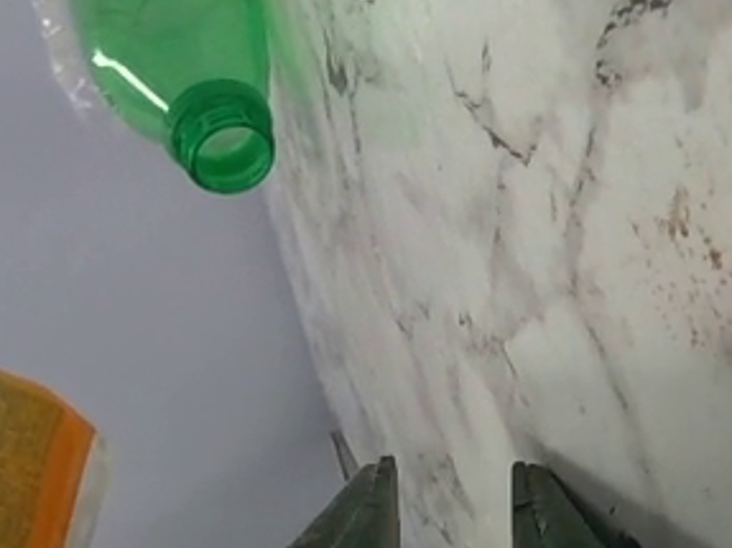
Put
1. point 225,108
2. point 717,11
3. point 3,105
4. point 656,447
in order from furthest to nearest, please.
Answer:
point 3,105
point 225,108
point 656,447
point 717,11

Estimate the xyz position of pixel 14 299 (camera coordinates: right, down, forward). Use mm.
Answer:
(-256, 20, 769)

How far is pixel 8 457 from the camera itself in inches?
9.40

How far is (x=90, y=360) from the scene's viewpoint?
77.9cm

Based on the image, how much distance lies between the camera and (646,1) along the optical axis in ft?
0.231

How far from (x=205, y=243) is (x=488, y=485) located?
0.611 m

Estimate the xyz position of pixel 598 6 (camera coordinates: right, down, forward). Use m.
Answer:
(0.018, -0.021, 0.079)

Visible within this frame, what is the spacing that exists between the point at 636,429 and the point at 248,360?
70.7 centimetres

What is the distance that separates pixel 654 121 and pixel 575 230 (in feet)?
0.093

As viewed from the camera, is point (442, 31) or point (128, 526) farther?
point (128, 526)

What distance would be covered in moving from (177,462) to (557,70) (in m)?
0.738

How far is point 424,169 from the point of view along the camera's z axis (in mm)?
168

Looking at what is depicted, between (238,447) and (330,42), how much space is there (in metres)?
0.612

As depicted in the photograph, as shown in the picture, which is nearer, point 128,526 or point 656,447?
point 656,447

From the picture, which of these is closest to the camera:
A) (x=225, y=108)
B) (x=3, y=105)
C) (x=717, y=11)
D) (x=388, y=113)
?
(x=717, y=11)

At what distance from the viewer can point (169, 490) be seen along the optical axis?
79.4 cm

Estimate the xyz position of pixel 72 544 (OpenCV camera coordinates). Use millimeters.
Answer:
(-70, 65, 245)

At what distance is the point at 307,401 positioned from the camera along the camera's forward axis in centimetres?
80.3

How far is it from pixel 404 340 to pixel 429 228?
7.3cm

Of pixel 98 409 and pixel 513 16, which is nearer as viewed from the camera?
pixel 513 16

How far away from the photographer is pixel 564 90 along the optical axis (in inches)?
3.66

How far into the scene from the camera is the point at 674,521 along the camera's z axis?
0.096 m

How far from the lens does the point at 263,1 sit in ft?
1.050
